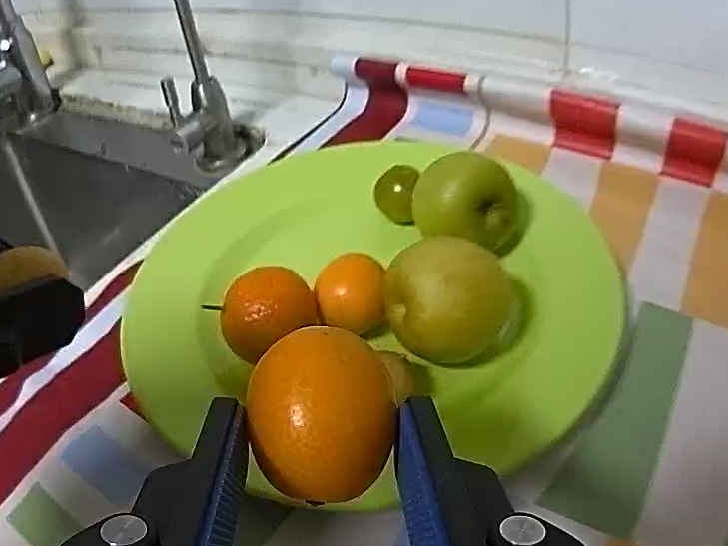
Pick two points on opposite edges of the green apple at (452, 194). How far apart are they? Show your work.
Actual size ~ 4.9 cm
Opposite edges: (415, 186), (519, 209)
Apparent size = sqrt((519 - 415)**2 + (209 - 186)**2) = 107 px
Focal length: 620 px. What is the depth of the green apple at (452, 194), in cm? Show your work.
Depth = focal length * actual size / apparent size = 620 * 4.9 / 107 = 28.4 cm
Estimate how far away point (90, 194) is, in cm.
44.2
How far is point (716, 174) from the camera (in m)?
0.300
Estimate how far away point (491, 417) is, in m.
0.210
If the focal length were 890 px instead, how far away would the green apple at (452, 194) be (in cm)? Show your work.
Depth = focal length * actual size / apparent size = 890 * 4.9 / 107 = 40.8 cm
